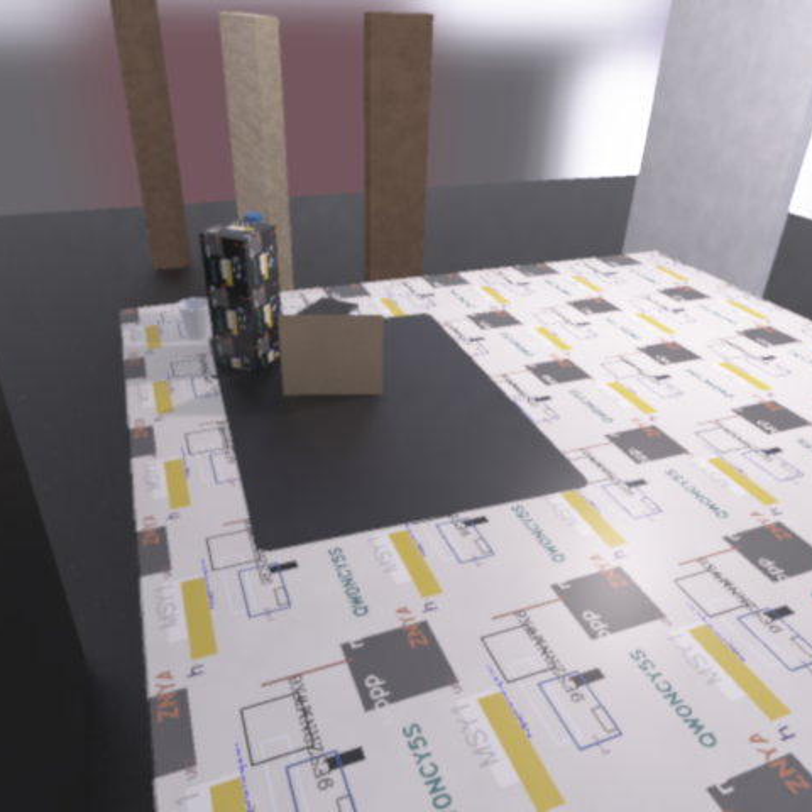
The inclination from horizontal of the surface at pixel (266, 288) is 90 deg.
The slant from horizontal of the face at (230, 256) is 90 deg.
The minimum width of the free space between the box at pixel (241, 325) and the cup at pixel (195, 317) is 5.8 centimetres.
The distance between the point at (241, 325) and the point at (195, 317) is 13.7 centimetres.
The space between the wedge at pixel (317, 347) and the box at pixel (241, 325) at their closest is 1.6 centimetres.
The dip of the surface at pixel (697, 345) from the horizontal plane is 0 deg.
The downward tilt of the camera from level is 30 deg.
